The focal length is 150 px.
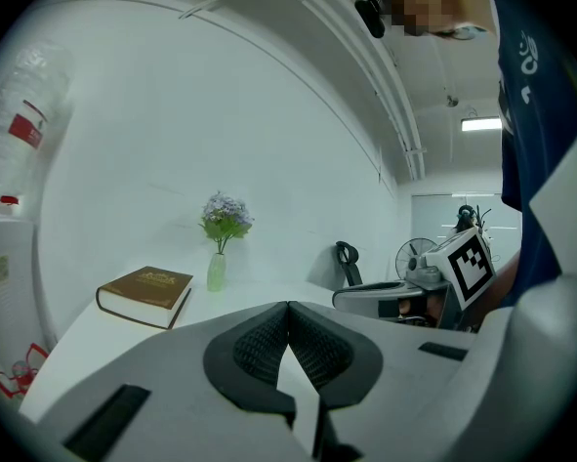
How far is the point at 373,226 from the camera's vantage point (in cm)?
169.4

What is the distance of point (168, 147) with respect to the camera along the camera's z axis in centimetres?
42.3

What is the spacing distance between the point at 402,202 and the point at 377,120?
1736mm

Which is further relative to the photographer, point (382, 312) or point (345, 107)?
point (345, 107)

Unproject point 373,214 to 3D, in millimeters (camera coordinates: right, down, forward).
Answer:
(1056, -207, 1682)

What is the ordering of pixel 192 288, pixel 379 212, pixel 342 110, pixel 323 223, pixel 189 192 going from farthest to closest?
pixel 379 212
pixel 342 110
pixel 323 223
pixel 189 192
pixel 192 288

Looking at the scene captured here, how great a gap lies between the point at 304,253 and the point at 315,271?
18.1 cm

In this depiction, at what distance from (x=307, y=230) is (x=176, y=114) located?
0.887 metres

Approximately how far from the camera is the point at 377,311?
0.455 ft

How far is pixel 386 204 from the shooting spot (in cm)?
208.4

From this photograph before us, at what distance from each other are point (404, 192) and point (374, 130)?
1.584m

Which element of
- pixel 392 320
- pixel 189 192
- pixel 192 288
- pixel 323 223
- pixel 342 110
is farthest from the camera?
pixel 342 110

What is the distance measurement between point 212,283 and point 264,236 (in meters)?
0.338

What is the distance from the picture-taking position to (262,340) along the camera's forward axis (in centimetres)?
6.9

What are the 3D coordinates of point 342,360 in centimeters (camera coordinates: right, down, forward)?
(2.4, 5.8, 5.1)

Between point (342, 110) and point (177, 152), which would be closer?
point (177, 152)

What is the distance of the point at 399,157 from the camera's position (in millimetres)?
2559

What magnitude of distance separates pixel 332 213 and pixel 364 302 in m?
0.990

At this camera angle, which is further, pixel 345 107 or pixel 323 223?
pixel 345 107

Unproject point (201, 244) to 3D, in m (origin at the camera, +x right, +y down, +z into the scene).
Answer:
(-0.339, 0.054, 0.526)

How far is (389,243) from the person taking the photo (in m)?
2.275

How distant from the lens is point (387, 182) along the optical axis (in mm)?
2161

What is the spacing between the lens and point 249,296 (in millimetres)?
485
